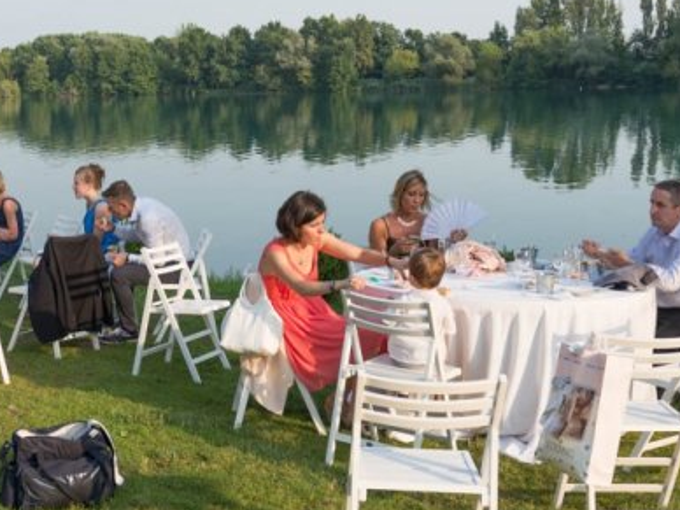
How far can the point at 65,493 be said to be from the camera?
4.23 m

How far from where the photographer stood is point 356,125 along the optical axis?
45.6m

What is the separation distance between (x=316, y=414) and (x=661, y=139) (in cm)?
3151

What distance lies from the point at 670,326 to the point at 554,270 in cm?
69

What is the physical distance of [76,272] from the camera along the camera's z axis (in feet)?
22.8

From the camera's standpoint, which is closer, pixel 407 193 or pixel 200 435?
pixel 200 435

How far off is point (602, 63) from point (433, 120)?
23323mm

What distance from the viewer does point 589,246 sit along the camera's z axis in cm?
613

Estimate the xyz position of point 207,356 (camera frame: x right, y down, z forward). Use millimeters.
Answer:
(-914, 700, 6801)

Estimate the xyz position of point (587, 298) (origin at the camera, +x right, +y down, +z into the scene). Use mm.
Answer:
(1267, 231, 5412)

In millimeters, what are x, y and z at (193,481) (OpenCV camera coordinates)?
(-704, 1087, 4721)

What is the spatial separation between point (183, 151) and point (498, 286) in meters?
29.4

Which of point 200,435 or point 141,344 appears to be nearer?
point 200,435

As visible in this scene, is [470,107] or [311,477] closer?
[311,477]

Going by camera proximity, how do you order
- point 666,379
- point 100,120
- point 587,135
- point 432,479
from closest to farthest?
point 432,479
point 666,379
point 587,135
point 100,120

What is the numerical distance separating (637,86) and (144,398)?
6601 centimetres

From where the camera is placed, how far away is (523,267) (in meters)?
6.14

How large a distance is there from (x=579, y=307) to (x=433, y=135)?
34381mm

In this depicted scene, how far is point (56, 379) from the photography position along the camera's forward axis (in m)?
6.51

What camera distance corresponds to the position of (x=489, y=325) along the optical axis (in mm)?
5344

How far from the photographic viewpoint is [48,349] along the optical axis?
290 inches

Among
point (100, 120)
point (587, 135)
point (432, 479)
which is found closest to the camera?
point (432, 479)

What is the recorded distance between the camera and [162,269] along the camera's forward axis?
702 centimetres
